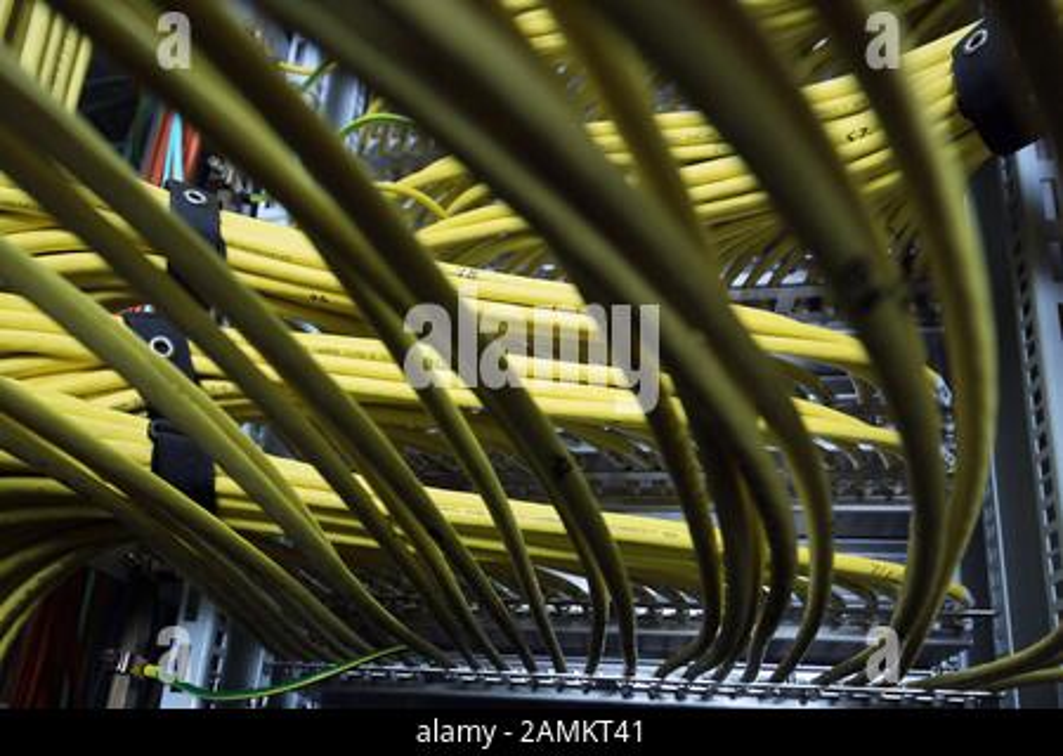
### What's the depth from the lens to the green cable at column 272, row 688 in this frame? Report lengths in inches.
33.7 inches

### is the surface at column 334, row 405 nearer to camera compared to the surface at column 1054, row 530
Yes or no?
yes

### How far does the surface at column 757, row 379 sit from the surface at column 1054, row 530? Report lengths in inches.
14.8 inches

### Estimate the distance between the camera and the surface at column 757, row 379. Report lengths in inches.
22.3 inches

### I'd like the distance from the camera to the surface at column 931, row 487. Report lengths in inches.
23.9 inches

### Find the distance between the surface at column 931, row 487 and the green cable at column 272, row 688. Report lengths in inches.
16.2 inches

